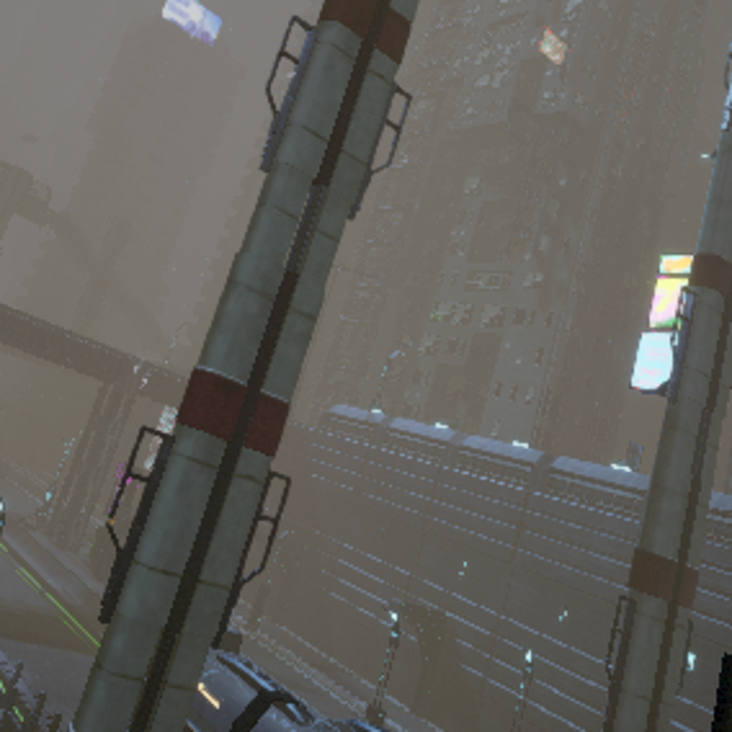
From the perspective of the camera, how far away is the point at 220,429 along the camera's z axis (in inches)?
629

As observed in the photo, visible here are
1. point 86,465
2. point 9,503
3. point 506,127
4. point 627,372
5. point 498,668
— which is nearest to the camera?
point 498,668

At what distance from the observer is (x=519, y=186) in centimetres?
7311

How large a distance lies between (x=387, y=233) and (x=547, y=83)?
2020 centimetres

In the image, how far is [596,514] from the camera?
42.2m

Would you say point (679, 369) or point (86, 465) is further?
point (86, 465)

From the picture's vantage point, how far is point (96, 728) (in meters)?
15.1

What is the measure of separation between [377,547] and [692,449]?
1079 inches

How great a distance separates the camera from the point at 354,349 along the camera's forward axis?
256ft

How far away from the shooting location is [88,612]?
42.0m

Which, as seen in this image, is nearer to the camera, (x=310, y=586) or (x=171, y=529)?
(x=171, y=529)

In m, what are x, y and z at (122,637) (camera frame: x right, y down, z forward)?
(-4.40, 4.68, 15.22)

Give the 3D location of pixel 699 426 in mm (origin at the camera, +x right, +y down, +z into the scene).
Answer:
(9542, 1426, 27085)

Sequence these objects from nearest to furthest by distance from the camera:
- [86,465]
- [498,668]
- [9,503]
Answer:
[498,668], [86,465], [9,503]

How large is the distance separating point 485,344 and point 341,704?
36.4 m

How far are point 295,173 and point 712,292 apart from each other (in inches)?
617

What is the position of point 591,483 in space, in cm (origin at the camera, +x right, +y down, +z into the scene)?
(1032, 506, 4357)

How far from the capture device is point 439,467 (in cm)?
4968

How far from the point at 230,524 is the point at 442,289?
59.7 m

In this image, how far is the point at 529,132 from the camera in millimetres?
67809

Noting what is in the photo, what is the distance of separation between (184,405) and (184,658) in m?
4.53

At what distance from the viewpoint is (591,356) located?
69585 millimetres

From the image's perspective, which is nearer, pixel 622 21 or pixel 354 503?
pixel 354 503
